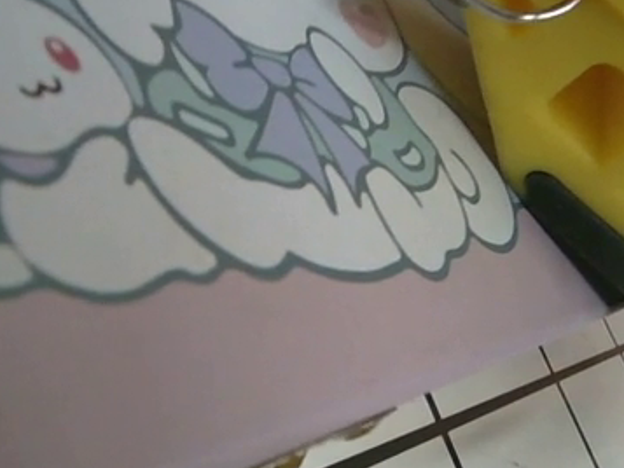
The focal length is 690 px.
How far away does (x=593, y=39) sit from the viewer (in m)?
0.072

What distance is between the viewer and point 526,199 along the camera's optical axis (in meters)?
0.091

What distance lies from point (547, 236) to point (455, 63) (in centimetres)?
2.5

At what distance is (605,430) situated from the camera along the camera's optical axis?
29.3 centimetres

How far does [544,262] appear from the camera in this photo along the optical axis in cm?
8.8

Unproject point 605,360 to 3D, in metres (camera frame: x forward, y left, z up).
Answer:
(0.335, -0.137, -0.060)

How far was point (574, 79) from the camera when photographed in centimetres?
8.1

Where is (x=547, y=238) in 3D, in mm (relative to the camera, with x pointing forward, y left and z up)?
(92, -30, -1)

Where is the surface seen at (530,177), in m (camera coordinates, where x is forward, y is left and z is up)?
(0.087, -0.026, 0.007)

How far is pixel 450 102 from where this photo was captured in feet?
0.285

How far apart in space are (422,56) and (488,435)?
0.520 ft

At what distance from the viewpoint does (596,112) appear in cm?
8.3

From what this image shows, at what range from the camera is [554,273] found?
89 millimetres

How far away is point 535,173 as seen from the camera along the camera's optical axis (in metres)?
0.086
